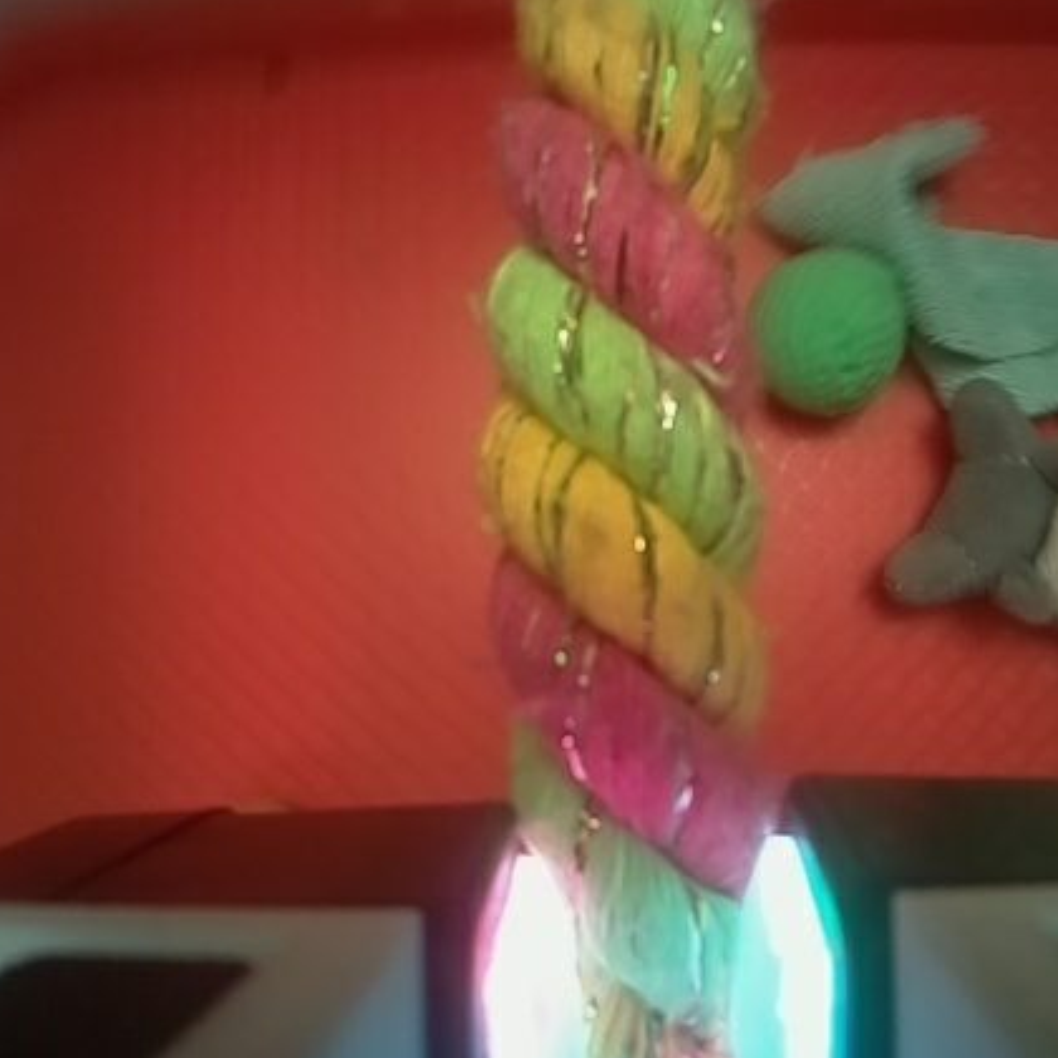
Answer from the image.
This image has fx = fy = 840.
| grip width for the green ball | 3.6 cm |
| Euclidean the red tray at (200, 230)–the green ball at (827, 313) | 18.3 cm |
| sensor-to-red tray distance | 24.0 cm |
